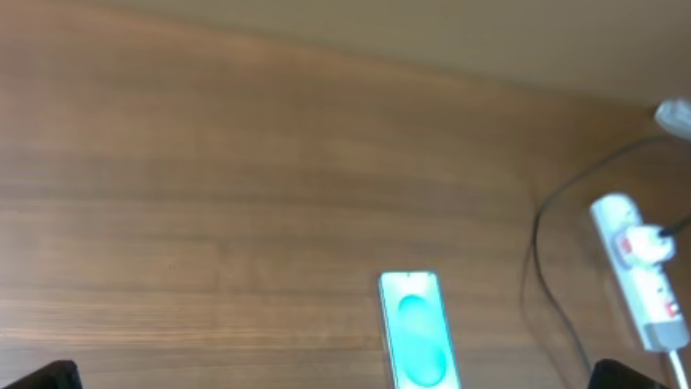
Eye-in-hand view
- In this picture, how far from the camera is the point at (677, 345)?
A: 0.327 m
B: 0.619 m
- B
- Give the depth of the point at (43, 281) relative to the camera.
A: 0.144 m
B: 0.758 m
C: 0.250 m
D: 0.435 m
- D
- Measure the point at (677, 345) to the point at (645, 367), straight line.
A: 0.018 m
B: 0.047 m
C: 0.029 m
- B
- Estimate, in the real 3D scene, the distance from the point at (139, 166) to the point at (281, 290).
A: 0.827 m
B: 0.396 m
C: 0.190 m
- C
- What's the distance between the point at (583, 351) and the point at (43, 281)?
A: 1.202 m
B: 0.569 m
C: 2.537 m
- B
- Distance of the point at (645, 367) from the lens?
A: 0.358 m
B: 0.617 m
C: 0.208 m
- B
